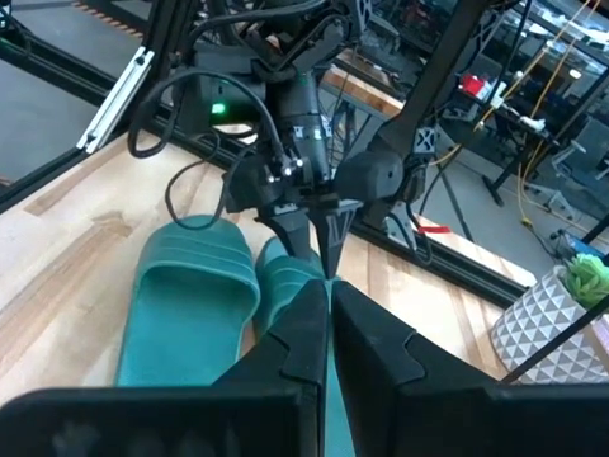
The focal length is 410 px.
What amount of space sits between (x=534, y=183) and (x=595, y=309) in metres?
4.901

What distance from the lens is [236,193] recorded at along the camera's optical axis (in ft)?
1.245

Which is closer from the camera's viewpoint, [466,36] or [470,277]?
[466,36]

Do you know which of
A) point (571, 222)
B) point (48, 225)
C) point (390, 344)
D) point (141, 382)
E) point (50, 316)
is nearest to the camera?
point (390, 344)

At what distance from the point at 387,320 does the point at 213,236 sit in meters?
0.320

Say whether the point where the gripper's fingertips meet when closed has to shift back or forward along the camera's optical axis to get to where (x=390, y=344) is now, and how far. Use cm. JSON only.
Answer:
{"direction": "back", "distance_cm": 3.8}

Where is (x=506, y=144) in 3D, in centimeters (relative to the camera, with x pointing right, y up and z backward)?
(223.4, 93.2, -458.1)

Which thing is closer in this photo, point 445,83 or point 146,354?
point 146,354

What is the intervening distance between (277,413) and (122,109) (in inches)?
21.69

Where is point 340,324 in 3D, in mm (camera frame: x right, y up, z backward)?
(8, -21, -89)

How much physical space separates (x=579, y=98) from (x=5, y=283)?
522.0cm

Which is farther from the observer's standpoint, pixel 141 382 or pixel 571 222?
pixel 571 222

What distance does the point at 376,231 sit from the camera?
0.623 metres

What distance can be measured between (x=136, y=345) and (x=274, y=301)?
12.1cm

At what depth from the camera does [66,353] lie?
0.292 m

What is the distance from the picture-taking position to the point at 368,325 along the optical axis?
0.261 feet

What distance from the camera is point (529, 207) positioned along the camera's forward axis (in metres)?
4.564

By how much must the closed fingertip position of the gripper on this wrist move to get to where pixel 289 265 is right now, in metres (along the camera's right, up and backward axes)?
(-0.023, -0.019, -0.300)

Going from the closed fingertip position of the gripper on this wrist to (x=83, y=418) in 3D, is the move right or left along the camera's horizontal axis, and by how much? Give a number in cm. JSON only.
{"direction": "left", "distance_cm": 2.8}

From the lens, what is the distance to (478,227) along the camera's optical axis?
3.472 m

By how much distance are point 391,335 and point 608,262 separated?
384.1 cm

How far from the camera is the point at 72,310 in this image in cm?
32.0

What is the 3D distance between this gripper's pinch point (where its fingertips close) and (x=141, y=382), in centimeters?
22.0

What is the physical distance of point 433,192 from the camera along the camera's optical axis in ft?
11.877

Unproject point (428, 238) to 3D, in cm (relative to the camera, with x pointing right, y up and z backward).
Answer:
(20.2, -1.6, -68.0)

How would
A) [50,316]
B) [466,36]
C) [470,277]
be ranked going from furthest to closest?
[470,277], [466,36], [50,316]

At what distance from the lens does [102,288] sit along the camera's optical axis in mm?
347
